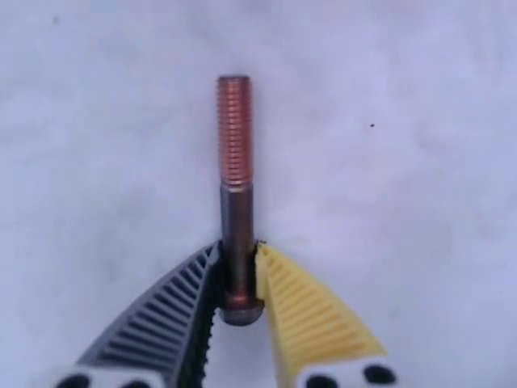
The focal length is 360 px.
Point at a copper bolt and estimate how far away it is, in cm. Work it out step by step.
Pixel: (241, 309)
Endpoints: (237, 76), (242, 325)
Apparent size = √((242 - 237)² + (325 - 76)²) = 249 px
Real size ≈ 7.7 cm
Depth = focal length · real size / apparent size = 360 · 7.7 / 249 = 11.1 cm
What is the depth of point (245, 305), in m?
0.116
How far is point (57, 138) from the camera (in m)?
0.102
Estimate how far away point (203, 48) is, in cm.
9.6
